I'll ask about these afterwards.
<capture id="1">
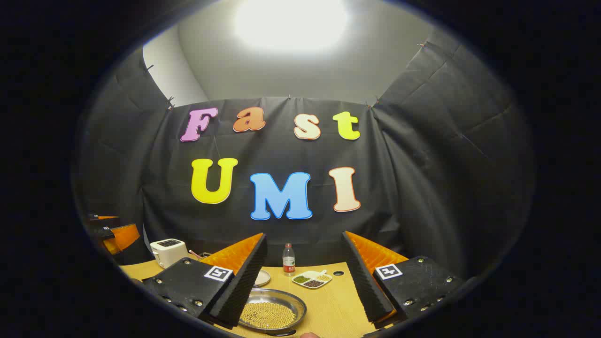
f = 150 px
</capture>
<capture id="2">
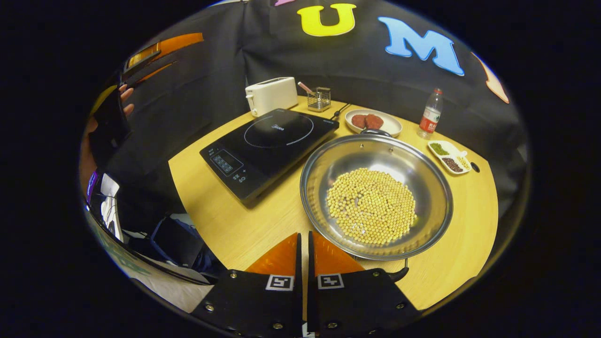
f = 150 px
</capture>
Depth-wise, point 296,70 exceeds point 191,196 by 32 cm.
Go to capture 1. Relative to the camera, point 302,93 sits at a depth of 219 cm.
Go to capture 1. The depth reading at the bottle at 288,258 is 62 cm.
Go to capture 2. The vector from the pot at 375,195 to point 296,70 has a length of 79 cm.
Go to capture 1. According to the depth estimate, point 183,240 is 67 cm from the camera.
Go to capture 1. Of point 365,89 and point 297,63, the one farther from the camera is point 365,89.
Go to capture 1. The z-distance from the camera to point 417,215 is 57 cm.
